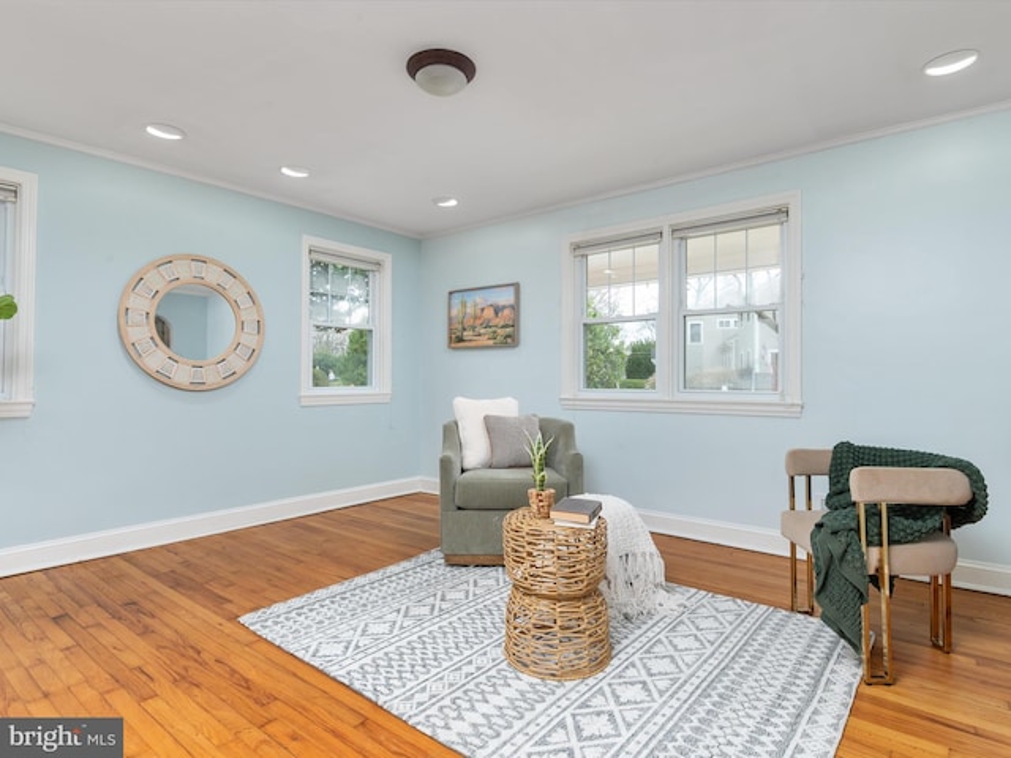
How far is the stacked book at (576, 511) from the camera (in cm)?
211.5
